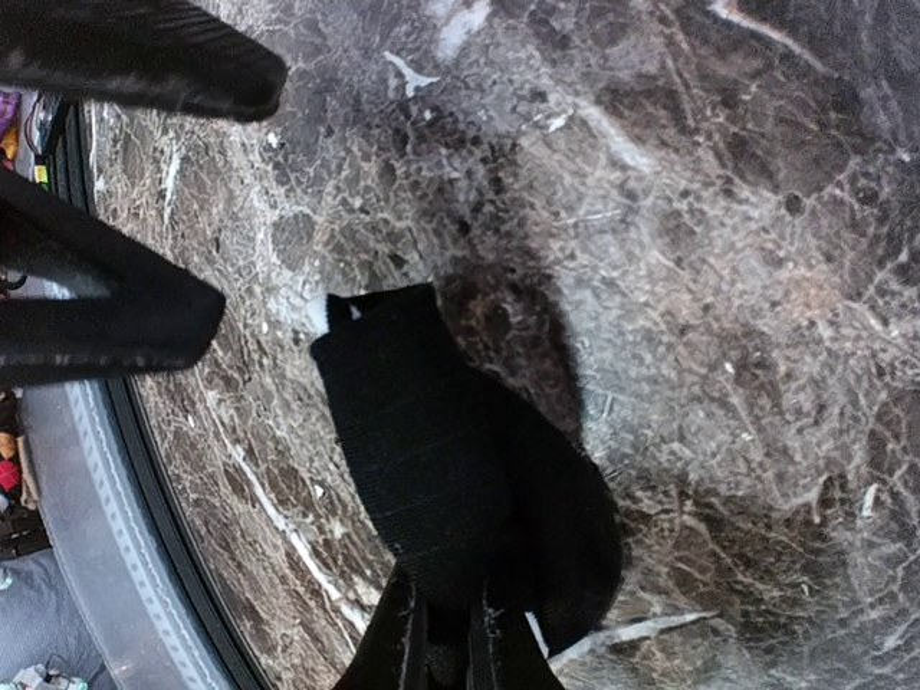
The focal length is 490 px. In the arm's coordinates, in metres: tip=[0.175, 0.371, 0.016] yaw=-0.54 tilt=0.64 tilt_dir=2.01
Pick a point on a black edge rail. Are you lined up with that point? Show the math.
Black edge rail: pixel (72, 178)
Where the gripper would land if lowered straight down: (471, 573)
Error right in the image ≈ -0.278 m
Error up in the image ≈ 0.142 m
Image right, in the arm's axes = (cos(yaw), sin(yaw)) = (cos(-0.54), sin(-0.54)) = (0.858, -0.514)
Image up, in the arm's axes = (-sin(yaw), cos(yaw)) = (0.514, 0.858)
Move = error right × image right + error up × image up = -0.278 × (0.858, -0.514) + 0.142 × (0.514, 0.858) = (-0.166, 0.265) m
Target = tip + move = (0.175, 0.371) + (-0.166, 0.265) = (0.009, 0.636) m
Length of the move = √((-0.166)² + 0.265²) = 0.313 m
Lined up (within 0.02 m)? 0.313 ≥ 0.02, so no
